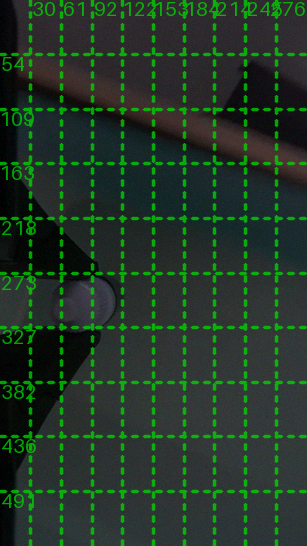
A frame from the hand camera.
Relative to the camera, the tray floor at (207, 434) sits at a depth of 0.14 metres.
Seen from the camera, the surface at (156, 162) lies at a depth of 0.14 metres.
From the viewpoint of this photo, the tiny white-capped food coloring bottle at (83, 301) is 0.09 metres away.
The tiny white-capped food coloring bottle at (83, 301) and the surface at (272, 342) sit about 0.09 metres from each other.
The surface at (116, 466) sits 0.14 metres from the camera.
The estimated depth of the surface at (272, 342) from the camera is 0.14 metres.
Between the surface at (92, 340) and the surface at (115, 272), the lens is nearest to the surface at (92, 340).
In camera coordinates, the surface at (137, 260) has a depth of 0.14 metres.
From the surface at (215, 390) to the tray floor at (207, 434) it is 0.02 metres.
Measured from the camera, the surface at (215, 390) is 0.14 metres away.
